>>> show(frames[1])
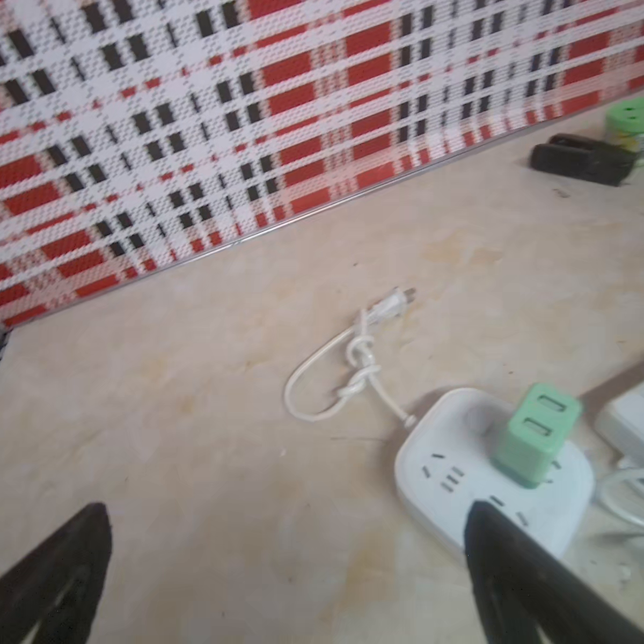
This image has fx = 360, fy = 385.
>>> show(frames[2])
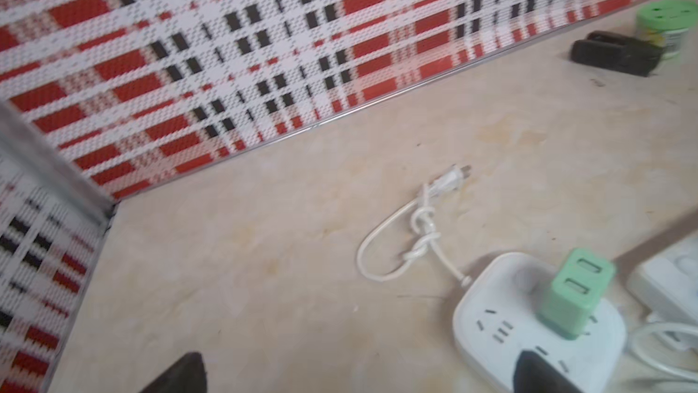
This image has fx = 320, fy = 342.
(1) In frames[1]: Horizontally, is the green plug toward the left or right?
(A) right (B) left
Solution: A
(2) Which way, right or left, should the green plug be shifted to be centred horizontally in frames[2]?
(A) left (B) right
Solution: A
